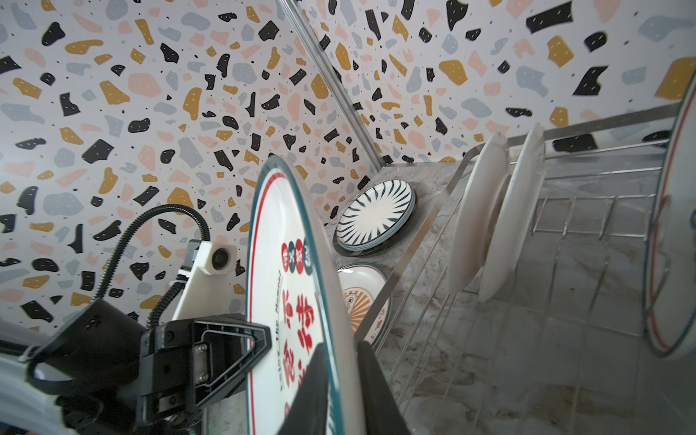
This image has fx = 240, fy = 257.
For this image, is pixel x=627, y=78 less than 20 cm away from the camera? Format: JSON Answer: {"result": false}
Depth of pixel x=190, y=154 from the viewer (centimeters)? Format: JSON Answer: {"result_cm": 63.4}
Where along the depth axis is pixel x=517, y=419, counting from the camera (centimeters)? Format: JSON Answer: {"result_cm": 22.2}
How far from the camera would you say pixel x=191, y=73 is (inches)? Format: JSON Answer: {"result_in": 24.2}
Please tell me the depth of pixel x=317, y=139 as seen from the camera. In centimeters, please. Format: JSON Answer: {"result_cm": 78.0}
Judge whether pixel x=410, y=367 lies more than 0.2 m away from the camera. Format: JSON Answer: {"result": true}
